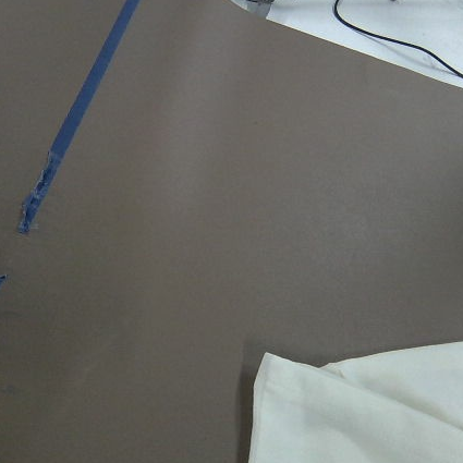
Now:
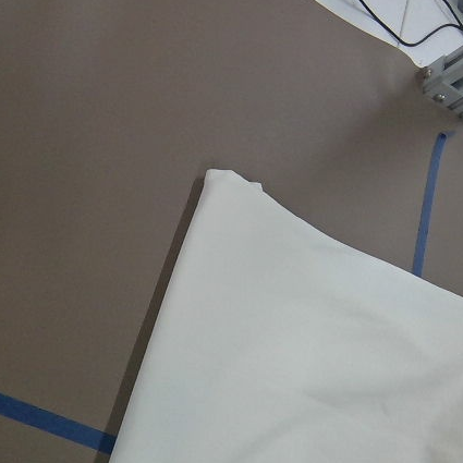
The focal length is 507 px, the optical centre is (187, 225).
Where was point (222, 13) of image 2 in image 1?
[321, 101]
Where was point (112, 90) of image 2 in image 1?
[230, 200]
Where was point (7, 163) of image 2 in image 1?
[139, 297]
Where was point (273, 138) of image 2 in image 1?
[408, 219]
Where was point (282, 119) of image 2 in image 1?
[411, 196]
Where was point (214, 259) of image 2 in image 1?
[380, 369]
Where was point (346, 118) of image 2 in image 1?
out of view
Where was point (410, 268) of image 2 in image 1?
out of view
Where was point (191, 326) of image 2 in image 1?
[374, 457]
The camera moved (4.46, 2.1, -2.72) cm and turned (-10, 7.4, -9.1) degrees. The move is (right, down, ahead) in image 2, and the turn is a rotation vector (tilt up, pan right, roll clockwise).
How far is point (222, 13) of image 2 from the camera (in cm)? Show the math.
Same point in image 1: (321, 101)
Lens distortion: small
With the camera's turn undone = (321, 101) rotated by (10, -7.4, 9.1) degrees = (284, 26)
Shift in x = 284 - 222 = 62 px
Pixels from centre = 284 - 187 = 97 px
Depth = (focal length × move right - pixels from centre × move ahead) / shift = (507 × 4.46 - 97 × (-2.72)) / 62 = (2261.22 - (-263.84)) / 62 = 2525.06 / 62 = 40.7 cm
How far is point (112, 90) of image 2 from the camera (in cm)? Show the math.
Same point in image 1: (230, 200)
Lens distortion: small
With the camera's turn undone = (230, 200) rotated by (10, -7.4, 9.1) degrees = (175, 112)
Shift in x = 175 - 112 = 63 px
Pixels from centre = 175 - 187 = -12 px
Depth = (focal length × move right - pixels from centre × move ahead) / shift = (507 × 4.46 - (-12) × (-2.72)) / 63 = (2261.22 - 32.64) / 63 = 2228.58 / 63 = 35.4 cm
